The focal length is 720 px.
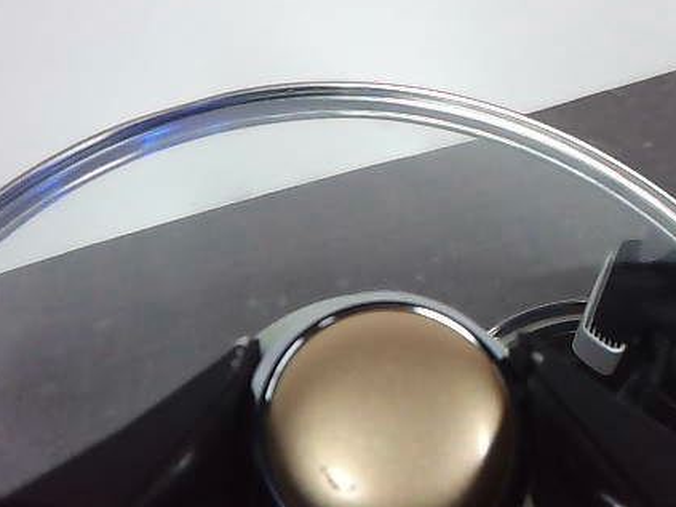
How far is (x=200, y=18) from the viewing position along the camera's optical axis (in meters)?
0.757

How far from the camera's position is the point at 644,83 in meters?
0.946

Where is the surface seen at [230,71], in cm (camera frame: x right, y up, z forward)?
(-11.8, 20.2, 80.3)

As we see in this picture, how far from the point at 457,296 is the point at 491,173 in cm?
20.7

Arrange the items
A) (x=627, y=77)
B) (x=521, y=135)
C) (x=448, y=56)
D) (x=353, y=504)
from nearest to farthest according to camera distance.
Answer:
1. (x=353, y=504)
2. (x=521, y=135)
3. (x=448, y=56)
4. (x=627, y=77)

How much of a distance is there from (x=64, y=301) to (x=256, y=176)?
259mm

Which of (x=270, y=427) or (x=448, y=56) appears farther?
(x=448, y=56)

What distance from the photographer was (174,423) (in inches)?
3.94

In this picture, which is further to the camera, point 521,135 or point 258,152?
point 258,152

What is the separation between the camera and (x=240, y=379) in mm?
116

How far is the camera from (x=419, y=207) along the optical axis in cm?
84.0

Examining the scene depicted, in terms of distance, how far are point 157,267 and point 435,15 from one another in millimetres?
433

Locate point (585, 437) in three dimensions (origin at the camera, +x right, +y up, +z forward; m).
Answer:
(0.032, -0.024, 0.095)

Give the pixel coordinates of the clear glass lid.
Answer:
(182, 277)

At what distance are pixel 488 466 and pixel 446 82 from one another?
2.688 ft

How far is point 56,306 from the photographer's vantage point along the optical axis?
831mm

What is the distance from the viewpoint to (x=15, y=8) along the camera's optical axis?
70.8 centimetres

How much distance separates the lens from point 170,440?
0.096 metres
